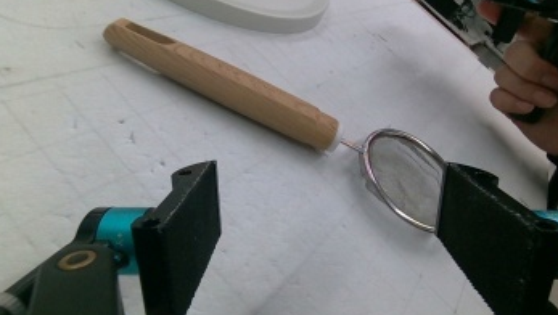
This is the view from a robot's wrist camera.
| pixel (37, 171) camera range | 12 centimeters |
| viewer distance to the handle at (221, 81) | 17 centimeters |
| pixel (539, 97) rearward offset from pixel (126, 280) | 18 centimeters |
